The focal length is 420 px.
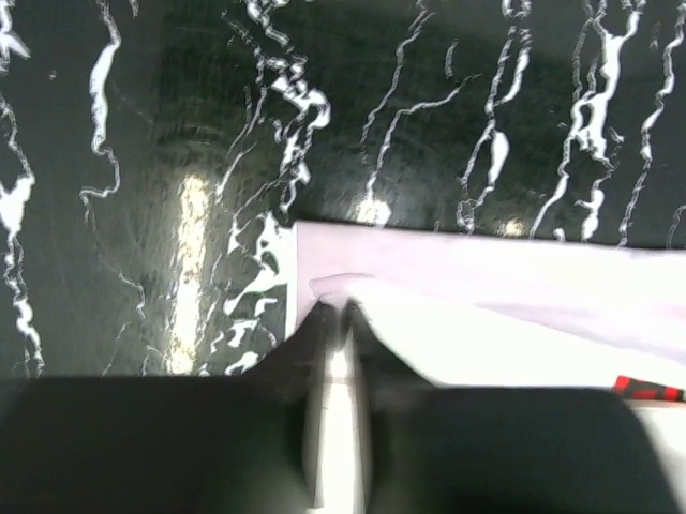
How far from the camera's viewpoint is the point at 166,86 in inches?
7.53

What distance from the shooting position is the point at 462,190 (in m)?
0.227

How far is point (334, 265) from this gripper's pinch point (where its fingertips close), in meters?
0.078

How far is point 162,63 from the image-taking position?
0.618 ft

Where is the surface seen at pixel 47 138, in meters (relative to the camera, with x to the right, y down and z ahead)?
(-0.136, -0.056, 0.189)

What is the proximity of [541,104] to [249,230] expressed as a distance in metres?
0.169

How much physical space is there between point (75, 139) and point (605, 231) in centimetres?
28.8

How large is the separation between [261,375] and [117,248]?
0.526 feet

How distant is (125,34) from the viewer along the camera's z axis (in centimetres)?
18.3

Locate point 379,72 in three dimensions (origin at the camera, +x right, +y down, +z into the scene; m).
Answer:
(0.017, -0.093, 0.204)

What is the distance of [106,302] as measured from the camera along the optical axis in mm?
213

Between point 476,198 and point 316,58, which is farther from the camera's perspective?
point 476,198

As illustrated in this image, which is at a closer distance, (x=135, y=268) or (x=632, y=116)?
(x=135, y=268)

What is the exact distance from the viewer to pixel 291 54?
196 millimetres

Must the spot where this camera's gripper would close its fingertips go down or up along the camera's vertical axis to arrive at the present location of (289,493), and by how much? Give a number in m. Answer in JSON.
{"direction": "down", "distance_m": 0.018}

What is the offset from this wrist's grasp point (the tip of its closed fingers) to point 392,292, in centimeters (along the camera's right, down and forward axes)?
(2.9, -0.1, 8.7)

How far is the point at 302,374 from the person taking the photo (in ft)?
0.273

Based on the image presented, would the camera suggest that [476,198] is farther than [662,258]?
No

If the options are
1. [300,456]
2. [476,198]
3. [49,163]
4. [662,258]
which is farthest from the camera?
[662,258]

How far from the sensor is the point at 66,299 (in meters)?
0.209

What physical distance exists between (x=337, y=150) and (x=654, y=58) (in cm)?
18.1

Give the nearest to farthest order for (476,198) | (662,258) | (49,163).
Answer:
(49,163), (476,198), (662,258)

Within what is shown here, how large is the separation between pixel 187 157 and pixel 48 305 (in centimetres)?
10.3

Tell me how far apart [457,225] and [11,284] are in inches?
9.05

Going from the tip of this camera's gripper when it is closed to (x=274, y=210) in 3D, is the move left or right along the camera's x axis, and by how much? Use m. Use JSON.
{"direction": "left", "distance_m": 0.034}

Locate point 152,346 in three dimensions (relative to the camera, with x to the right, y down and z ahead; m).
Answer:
(-0.103, 0.046, 0.222)

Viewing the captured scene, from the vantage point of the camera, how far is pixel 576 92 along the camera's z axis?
22.3 centimetres
